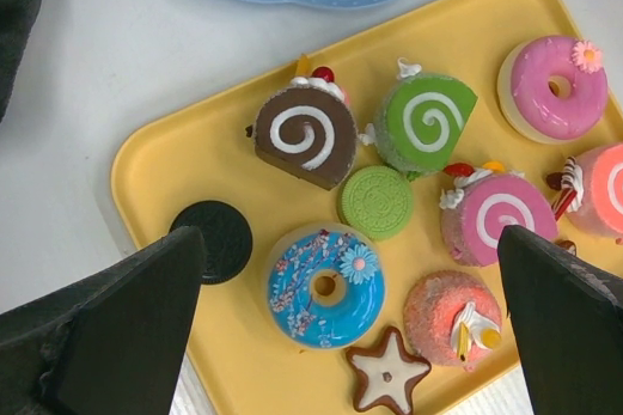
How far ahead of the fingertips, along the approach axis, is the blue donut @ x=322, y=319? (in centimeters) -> 3.1 centimeters.
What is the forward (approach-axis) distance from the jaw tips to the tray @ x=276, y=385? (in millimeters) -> 11 millimeters.
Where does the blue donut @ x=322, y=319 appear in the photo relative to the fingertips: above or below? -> Below.
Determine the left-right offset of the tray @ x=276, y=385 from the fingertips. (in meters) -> Left 0.043 meters.
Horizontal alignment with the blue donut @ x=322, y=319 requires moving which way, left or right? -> Left.
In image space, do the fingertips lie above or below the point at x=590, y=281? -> Above.
